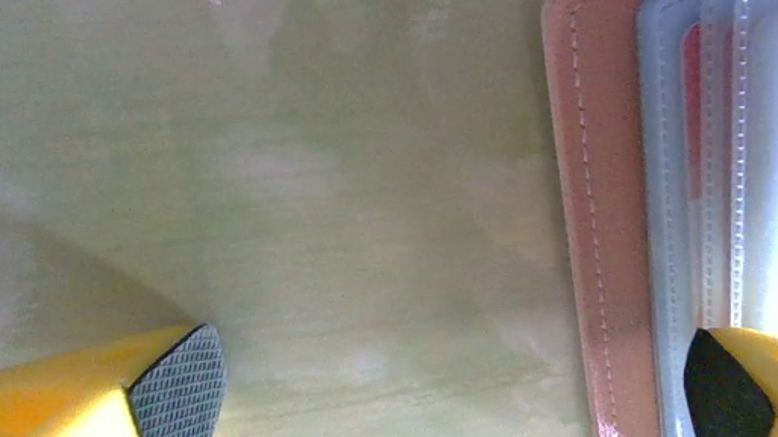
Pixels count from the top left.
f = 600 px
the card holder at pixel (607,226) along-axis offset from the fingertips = 0.7 cm
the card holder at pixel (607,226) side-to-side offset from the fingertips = right by 2.4 cm
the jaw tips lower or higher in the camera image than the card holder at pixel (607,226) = lower
